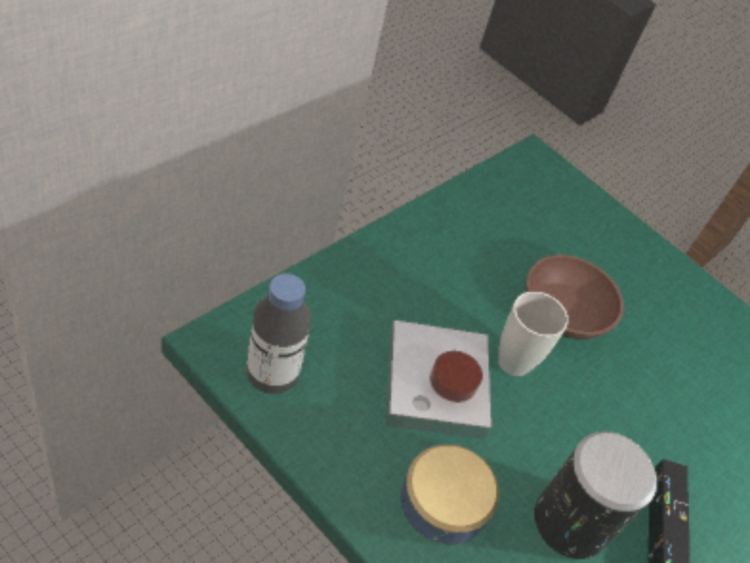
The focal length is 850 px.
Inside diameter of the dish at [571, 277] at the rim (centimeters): 10.5 cm
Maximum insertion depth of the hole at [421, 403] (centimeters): 0.9 cm
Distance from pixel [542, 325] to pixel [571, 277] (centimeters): 12.8 cm
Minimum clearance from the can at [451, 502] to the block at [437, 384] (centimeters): 2.9 cm
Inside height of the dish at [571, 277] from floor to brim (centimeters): 2.8 cm
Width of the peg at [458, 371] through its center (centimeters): 4.9 cm
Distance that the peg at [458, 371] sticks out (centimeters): 1.7 cm
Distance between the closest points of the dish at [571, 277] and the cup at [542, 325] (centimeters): 2.6 cm
